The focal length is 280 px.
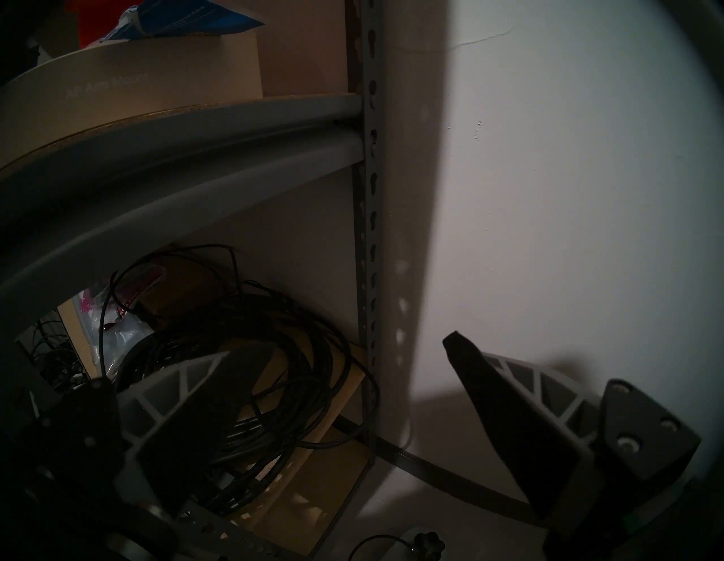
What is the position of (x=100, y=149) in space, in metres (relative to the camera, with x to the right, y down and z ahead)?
(-0.093, -0.046, 0.080)

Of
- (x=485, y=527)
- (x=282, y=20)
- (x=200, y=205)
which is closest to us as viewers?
(x=200, y=205)

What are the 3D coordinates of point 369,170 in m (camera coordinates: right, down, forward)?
(0.011, -0.096, 0.247)

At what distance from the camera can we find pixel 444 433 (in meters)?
0.48

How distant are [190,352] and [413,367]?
348 millimetres

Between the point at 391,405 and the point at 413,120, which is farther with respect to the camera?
the point at 391,405

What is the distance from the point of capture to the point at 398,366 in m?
0.45

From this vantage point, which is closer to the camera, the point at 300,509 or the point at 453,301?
the point at 453,301

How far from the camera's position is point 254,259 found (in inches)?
20.05

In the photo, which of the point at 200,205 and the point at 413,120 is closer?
the point at 200,205

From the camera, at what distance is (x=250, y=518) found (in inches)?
9.94

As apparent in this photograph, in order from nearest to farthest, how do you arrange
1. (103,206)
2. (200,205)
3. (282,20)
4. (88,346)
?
(103,206)
(200,205)
(282,20)
(88,346)

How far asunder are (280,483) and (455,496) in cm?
51.8

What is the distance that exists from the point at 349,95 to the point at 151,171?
0.498 feet

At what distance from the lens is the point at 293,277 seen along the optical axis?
1.536ft

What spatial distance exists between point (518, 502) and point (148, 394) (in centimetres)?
72.5

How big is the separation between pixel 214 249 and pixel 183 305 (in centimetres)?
13.5

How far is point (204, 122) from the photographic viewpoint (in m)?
0.11

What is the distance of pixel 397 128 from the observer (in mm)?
255

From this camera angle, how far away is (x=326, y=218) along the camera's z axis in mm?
357

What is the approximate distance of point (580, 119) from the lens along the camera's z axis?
0.570 ft

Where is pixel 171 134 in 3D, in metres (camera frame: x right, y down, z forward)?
(-0.077, -0.058, 0.102)

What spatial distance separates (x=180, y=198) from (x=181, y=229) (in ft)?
0.05
